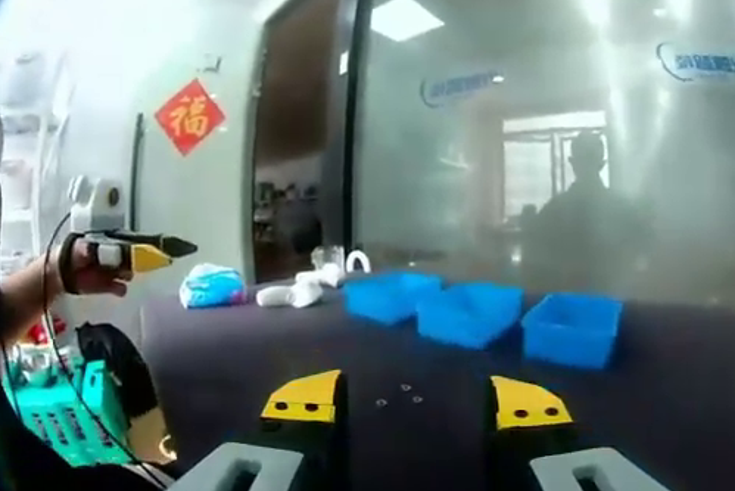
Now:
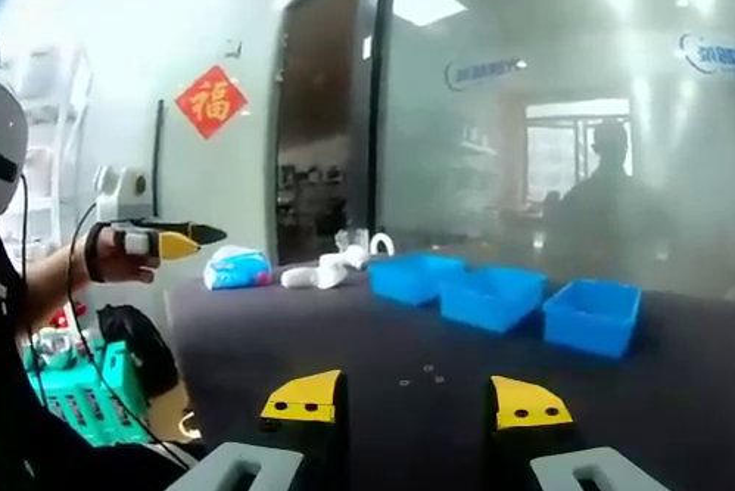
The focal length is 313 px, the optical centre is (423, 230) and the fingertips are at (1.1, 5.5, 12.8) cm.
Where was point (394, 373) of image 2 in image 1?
[371, 392]
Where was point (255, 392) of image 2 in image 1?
[232, 413]
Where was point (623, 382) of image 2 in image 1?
[608, 392]
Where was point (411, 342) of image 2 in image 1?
[390, 360]
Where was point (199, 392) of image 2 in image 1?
[177, 413]
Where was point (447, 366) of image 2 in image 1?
[425, 385]
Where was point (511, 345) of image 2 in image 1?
[492, 361]
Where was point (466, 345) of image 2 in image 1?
[446, 362]
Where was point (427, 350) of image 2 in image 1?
[407, 367]
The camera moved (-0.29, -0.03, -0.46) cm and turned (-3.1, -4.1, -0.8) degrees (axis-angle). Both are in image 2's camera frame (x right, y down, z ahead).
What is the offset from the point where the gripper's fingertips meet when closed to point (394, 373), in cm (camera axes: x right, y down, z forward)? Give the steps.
In image 1: (371, 392)
Lens distortion: too large to triangulate
Estimated depth ~ 30.0 cm
Right of the camera ~ -3.0 cm
Down from the camera ~ 14.8 cm
From the fingertips = (right, down, depth) - fingertips = (-3.0, 14.8, 30.0) - (1.1, 5.5, 12.8) = (-4.1, 9.3, 17.2) cm
Would closing now pinch that exact spot? no
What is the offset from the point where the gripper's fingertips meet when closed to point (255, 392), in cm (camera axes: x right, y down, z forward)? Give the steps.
In image 1: (232, 413)
Lens distortion: too large to triangulate
Estimated depth ~ 23.8 cm
Right of the camera ~ -16.0 cm
Down from the camera ~ 15.5 cm
From the fingertips = (right, down, depth) - fingertips = (-16.0, 15.5, 23.8) - (1.1, 5.5, 12.8) = (-17.1, 10.0, 11.0) cm
Would closing now pinch that exact spot? no
